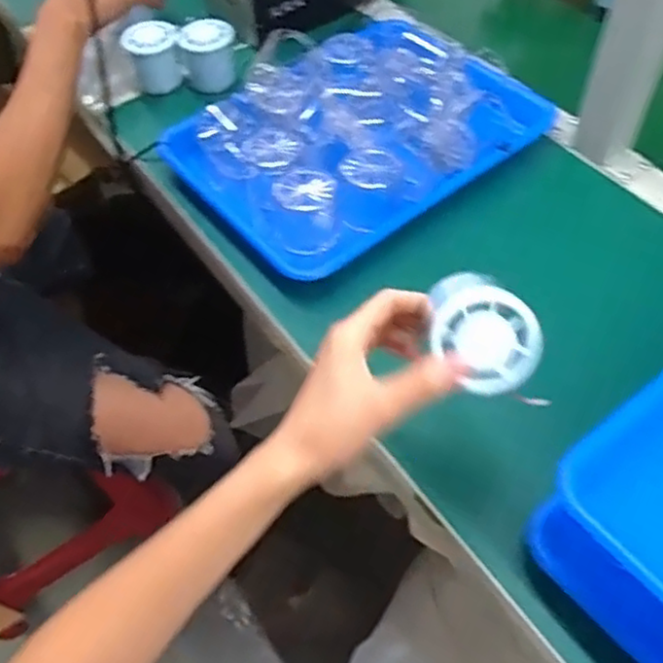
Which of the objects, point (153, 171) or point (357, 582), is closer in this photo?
point (153, 171)

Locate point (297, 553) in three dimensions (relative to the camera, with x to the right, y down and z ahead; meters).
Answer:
(-0.054, 0.354, 1.129)

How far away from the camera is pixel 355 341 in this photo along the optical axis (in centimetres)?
40.3

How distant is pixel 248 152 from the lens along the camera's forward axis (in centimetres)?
64.5

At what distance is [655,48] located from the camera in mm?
571

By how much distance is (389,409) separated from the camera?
0.370 metres

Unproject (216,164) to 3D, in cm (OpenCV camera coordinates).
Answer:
(-11.5, -16.7, 68.5)

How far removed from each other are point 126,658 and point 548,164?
577 millimetres

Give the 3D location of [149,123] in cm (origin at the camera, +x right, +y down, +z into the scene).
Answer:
(-20.6, -23.5, 77.0)

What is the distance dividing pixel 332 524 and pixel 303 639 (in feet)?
0.604

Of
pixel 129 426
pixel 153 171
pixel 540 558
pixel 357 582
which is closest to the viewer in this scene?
pixel 540 558

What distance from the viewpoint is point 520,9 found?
1612 millimetres

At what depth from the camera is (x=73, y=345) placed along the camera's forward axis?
80.3cm

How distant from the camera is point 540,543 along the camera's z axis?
0.454m

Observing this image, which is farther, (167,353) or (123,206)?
(167,353)

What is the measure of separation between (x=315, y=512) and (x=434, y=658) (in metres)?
0.516

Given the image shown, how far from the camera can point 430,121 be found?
646 millimetres

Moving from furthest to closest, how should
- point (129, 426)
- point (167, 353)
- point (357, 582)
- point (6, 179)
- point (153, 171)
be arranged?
point (167, 353)
point (357, 582)
point (129, 426)
point (153, 171)
point (6, 179)

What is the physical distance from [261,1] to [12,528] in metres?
0.961

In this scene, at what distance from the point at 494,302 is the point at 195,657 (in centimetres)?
92.3

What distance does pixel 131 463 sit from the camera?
79.0cm

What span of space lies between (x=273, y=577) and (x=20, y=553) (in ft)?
1.471

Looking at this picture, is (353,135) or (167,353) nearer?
(353,135)
